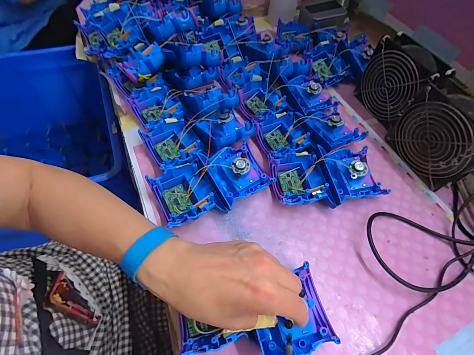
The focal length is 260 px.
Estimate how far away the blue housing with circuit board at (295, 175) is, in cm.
37.9
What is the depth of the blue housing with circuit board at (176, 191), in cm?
35.6
